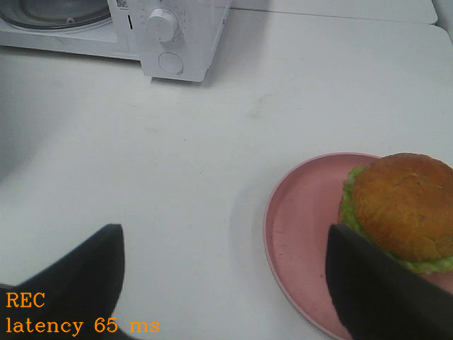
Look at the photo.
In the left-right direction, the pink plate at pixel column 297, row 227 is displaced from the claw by 3.1 in to the right.
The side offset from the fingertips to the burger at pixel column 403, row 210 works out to 5.2 in to the right.
